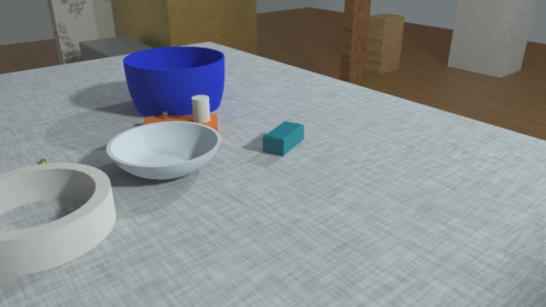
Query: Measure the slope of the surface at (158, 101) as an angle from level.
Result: ~81°.
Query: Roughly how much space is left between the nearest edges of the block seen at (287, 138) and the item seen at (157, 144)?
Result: ~4 centimeters.
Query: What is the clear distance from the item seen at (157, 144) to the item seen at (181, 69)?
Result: ~6 centimeters.
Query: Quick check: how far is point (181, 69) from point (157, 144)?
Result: ~9 centimeters.
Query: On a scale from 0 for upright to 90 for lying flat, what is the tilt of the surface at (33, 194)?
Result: ~0°.
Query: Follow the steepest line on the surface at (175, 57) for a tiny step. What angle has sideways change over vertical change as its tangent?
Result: ~2°.
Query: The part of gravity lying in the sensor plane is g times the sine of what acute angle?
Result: ~65°.
